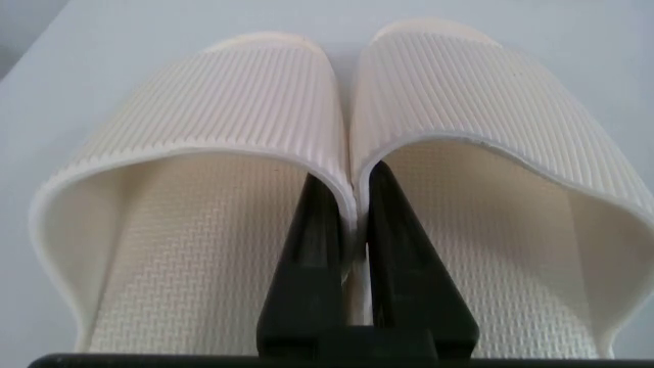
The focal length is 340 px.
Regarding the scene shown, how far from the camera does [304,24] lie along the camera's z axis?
18.5 cm

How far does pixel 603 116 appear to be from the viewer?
0.23 metres

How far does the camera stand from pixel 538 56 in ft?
0.65

